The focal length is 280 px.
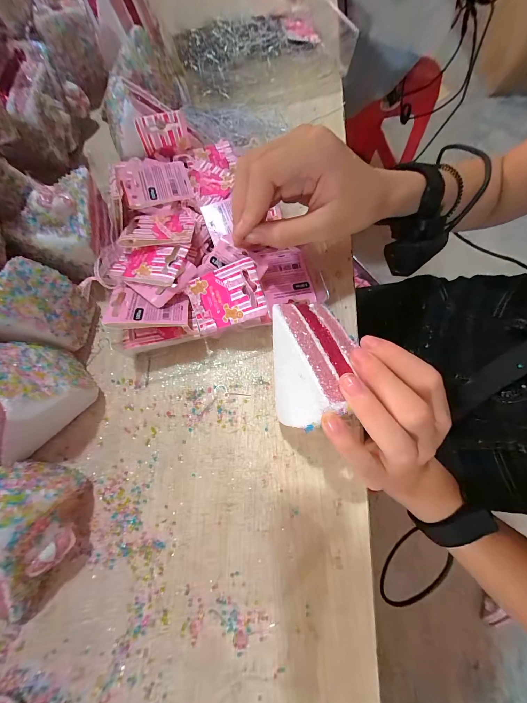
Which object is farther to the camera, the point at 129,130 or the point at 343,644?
the point at 129,130

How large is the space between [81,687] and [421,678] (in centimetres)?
98.8

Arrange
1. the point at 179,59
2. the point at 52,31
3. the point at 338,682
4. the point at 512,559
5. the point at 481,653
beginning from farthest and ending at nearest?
the point at 481,653 > the point at 179,59 > the point at 52,31 > the point at 512,559 > the point at 338,682

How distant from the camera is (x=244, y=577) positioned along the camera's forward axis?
0.190 metres

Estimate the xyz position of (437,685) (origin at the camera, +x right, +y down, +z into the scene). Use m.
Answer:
(0.449, 0.859, 0.716)

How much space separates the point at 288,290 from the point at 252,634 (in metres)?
0.244

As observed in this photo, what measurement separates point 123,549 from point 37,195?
0.872ft

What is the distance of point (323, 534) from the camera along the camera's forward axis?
20.0 centimetres

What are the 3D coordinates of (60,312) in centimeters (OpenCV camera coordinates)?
(-15.6, -3.0, 21.4)

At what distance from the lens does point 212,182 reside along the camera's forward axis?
0.265 metres

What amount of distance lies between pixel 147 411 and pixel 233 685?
183 mm

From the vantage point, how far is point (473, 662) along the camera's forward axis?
0.752 meters

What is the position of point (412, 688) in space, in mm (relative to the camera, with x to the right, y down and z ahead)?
(377, 850, 703)

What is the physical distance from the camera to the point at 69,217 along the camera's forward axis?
0.221m

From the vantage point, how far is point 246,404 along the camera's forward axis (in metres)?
0.227

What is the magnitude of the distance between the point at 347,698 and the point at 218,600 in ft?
0.311

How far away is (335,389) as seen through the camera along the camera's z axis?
160 millimetres

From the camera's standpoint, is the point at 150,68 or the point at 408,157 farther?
the point at 408,157

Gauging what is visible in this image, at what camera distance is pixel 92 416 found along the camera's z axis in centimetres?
22.4

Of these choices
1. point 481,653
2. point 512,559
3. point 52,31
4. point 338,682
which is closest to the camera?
point 338,682

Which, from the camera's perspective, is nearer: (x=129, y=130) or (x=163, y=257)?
(x=163, y=257)

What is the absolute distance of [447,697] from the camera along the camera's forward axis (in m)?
0.705

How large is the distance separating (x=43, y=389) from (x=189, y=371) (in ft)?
0.320
